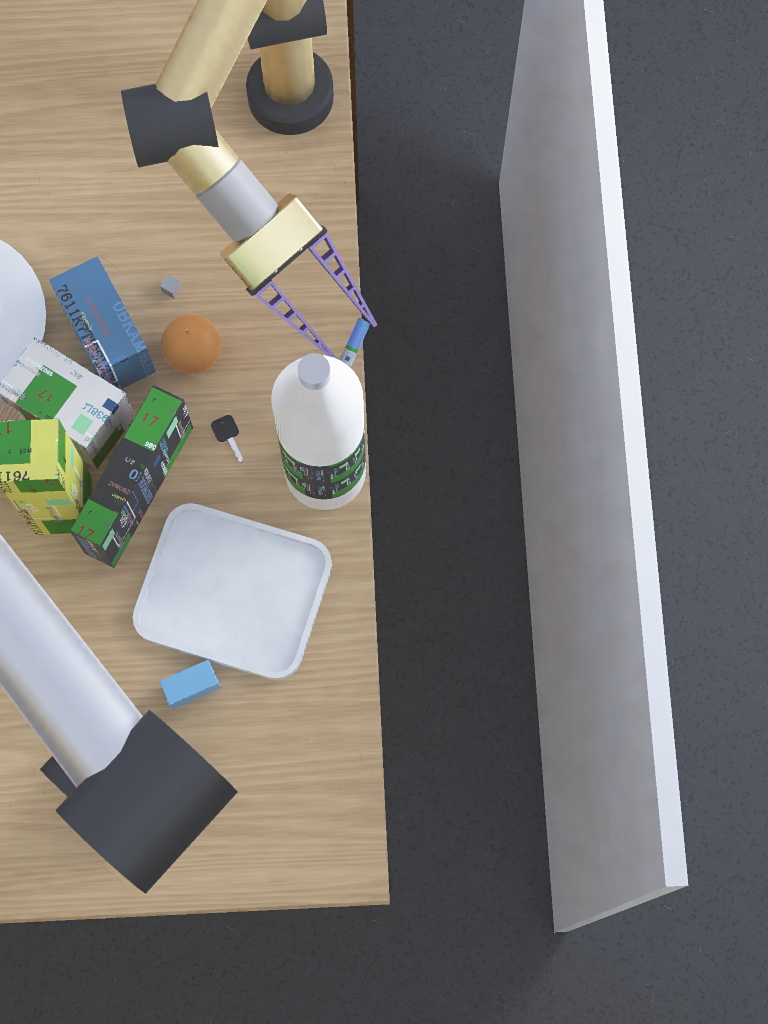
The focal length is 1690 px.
(1) Camera-to-bottle at x=320, y=430 range? Use a full sentence.
Solution: From the lens, the bottle at x=320, y=430 is about 160cm away.
(2) Which is the closer of the two, the spot at pixel x=383, y=551 or the battery at x=354, y=341? Use a full sentence.
Solution: Of the battery at x=354, y=341 and the spot at pixel x=383, y=551, the one nearer the lens is the battery at x=354, y=341.
(3) Is the camera more than 310cm away from the box at x=102, y=324?
Solution: No.
